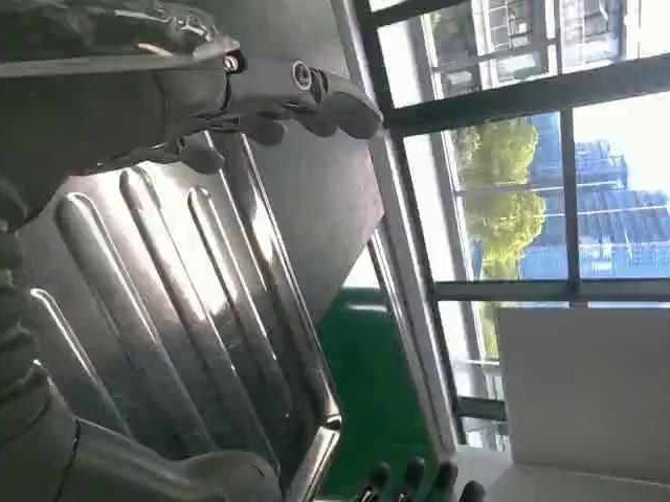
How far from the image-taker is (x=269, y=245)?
316 millimetres

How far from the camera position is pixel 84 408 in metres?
0.191

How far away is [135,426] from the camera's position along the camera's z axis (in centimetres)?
21.5

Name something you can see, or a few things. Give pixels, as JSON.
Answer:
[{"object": "ribbed pan", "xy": [168, 282]}]

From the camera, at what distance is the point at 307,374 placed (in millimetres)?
347

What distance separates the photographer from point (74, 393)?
0.188m
